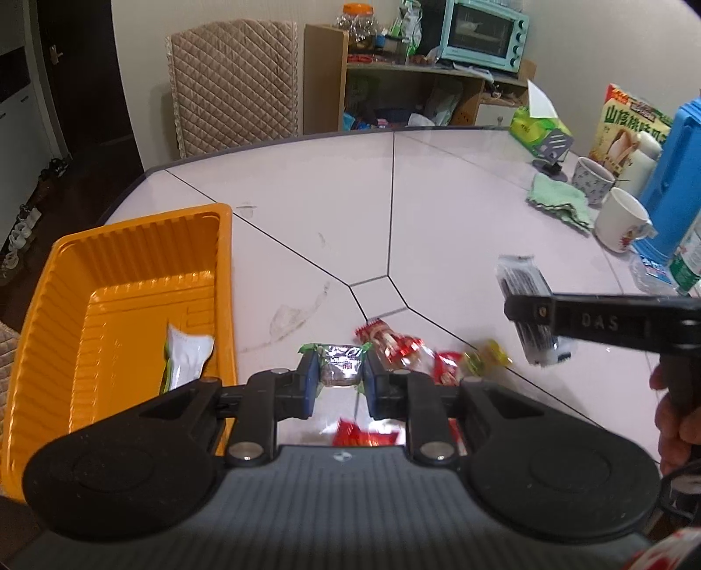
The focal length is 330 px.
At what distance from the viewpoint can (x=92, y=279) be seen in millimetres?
287

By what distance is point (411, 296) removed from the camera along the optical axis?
1.069 ft

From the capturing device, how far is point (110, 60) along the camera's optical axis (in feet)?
5.343

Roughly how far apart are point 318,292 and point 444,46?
1133 millimetres

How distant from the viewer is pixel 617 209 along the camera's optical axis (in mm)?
364

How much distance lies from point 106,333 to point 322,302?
0.745 feet

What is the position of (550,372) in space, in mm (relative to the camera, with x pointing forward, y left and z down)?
(269, -209, 95)

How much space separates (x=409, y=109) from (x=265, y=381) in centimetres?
145.9

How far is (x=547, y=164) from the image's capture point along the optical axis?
57.4 centimetres

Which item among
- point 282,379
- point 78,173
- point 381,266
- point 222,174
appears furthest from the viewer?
point 78,173

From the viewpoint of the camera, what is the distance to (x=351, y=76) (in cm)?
120.7

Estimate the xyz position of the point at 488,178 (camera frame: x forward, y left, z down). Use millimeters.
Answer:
(505, -253, -170)

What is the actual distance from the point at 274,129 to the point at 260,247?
2.829 ft

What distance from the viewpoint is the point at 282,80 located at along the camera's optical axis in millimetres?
943

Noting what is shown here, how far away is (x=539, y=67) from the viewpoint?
985 millimetres

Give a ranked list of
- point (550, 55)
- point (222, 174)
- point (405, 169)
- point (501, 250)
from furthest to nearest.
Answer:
point (550, 55), point (405, 169), point (222, 174), point (501, 250)

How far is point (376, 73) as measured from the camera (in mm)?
1229

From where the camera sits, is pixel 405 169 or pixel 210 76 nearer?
pixel 405 169

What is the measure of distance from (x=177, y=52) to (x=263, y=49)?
28.3cm

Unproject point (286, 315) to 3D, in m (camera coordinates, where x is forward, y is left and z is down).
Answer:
(0.301, 0.051, 0.036)

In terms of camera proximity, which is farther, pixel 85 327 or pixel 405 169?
pixel 405 169

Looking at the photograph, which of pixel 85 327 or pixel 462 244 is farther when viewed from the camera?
pixel 462 244

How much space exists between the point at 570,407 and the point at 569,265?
21.6 cm
